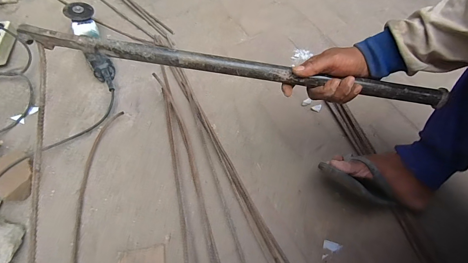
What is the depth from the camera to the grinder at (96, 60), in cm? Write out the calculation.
Edges: (70, 2), (114, 90)
True span across the line of sight ≈ 28.2 cm
Span in pixels = sqrt((114 - 70)^2 + (90 - 2)^2) = 98 px
Focal length ≈ 270 px
Depth = focal length * true span / span in pixels = 270 * 28.2 / 98 = 77.7 cm
